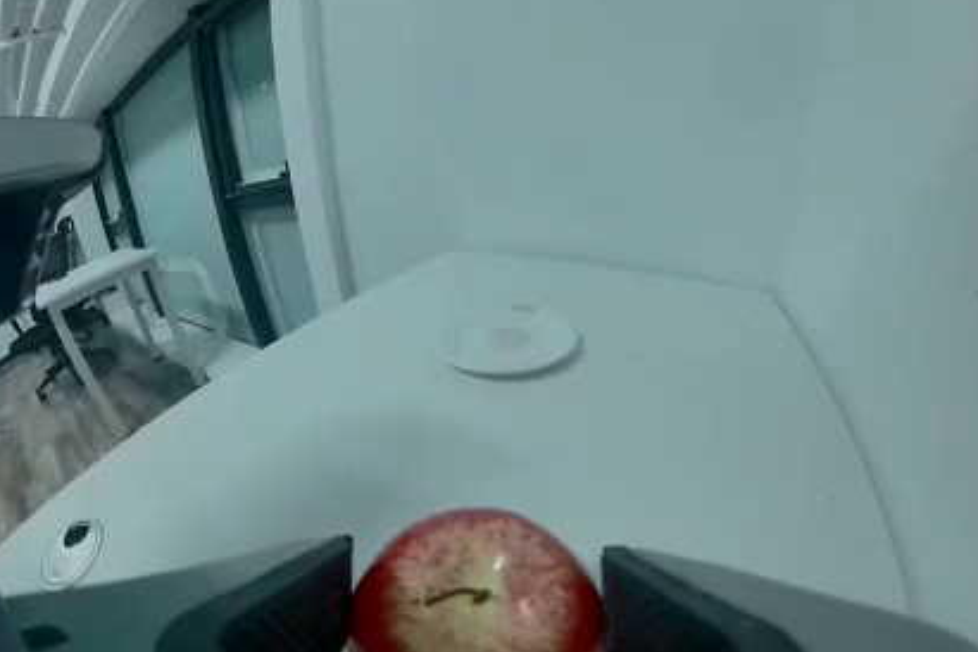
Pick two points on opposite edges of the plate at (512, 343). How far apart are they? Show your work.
Physical span ~ 13.8 cm
Opposite edges: (446, 341), (579, 341)
Apparent span = 579 - 446 = 133 px
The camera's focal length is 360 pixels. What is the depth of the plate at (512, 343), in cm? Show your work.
Depth = focal length * physical span / apparent span = 360 * 13.8 / 133 = 37.4 cm
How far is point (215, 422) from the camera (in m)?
0.284
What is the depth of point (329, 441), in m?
0.265
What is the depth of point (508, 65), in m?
0.495
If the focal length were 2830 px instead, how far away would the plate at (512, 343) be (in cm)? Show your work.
Depth = focal length * physical span / apparent span = 2830 * 13.8 / 133 = 293.6 cm
